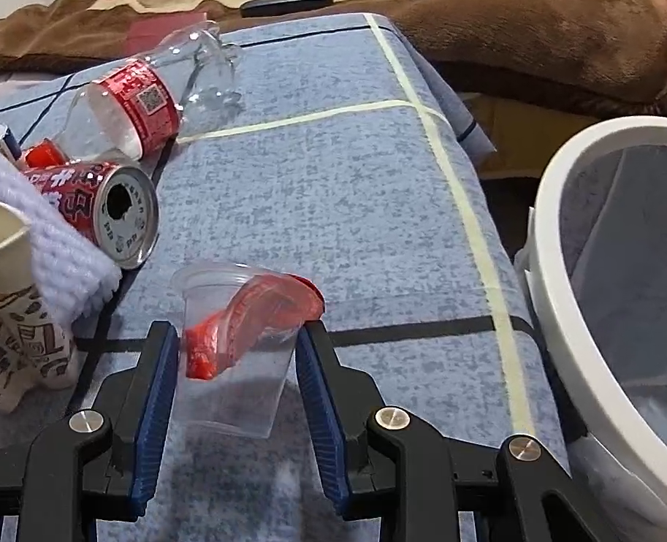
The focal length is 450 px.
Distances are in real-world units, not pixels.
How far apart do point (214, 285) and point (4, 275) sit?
0.214ft

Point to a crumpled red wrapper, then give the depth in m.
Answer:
(250, 318), 0.111 m

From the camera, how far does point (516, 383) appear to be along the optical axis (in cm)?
14.2

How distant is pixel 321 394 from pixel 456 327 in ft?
0.265

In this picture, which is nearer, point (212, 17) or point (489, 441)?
point (489, 441)

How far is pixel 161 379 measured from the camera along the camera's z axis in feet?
0.301

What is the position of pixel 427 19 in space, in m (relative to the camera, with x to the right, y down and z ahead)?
(0.134, -0.309, 0.501)

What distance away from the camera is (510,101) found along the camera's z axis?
532 mm

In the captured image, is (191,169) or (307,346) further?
(191,169)

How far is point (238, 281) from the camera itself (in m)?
0.117

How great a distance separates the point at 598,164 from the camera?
226mm

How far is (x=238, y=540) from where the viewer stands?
117mm

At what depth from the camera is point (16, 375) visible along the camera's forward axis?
137mm

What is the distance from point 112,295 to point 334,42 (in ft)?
0.927

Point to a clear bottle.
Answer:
(155,91)

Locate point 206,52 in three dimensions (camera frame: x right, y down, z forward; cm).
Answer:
(-7.6, -13.9, 25.4)

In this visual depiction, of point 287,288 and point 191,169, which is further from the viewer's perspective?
point 191,169

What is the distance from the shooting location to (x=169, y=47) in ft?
0.795

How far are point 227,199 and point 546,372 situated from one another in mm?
169
